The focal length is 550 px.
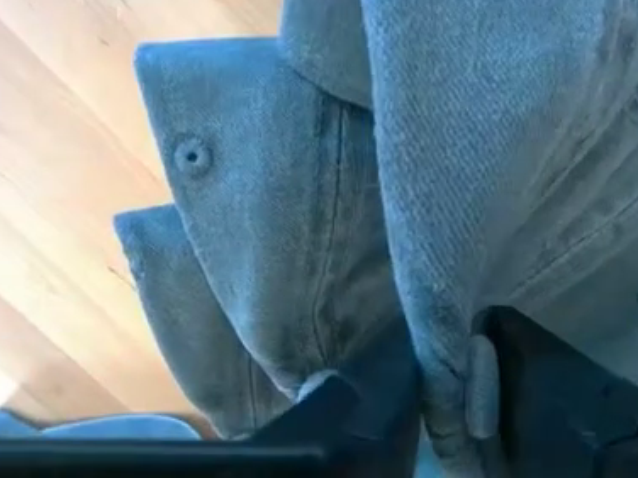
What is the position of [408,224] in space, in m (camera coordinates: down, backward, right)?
(-0.002, -0.091, 0.015)

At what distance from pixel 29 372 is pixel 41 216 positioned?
0.386ft

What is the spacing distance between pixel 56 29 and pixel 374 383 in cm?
31.7

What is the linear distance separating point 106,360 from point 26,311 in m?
0.059

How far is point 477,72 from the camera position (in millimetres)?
94

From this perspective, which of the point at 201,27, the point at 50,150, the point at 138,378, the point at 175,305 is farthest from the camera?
the point at 138,378

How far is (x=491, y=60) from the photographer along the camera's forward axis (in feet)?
0.309

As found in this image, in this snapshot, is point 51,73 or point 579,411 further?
point 51,73

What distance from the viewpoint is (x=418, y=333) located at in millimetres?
86

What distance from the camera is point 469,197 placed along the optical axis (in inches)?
3.61

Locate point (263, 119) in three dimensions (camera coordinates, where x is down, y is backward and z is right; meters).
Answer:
(-0.029, -0.135, -0.013)

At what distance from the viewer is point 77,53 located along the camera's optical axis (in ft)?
1.054

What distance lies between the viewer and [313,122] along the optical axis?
13.3 cm

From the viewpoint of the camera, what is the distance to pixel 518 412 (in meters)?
0.080

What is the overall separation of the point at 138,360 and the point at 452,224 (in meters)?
0.335

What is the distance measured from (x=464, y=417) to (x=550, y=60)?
2.59 inches

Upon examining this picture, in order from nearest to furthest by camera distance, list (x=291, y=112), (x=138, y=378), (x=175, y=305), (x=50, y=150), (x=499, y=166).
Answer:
(x=499, y=166) → (x=291, y=112) → (x=175, y=305) → (x=50, y=150) → (x=138, y=378)

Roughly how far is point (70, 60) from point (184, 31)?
6.8 centimetres

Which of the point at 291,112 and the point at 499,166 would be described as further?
the point at 291,112

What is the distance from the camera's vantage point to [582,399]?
6.3cm

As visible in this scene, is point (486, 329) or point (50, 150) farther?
point (50, 150)

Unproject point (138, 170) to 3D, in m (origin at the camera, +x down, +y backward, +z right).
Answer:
(-0.040, -0.336, -0.102)

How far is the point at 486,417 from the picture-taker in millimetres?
85
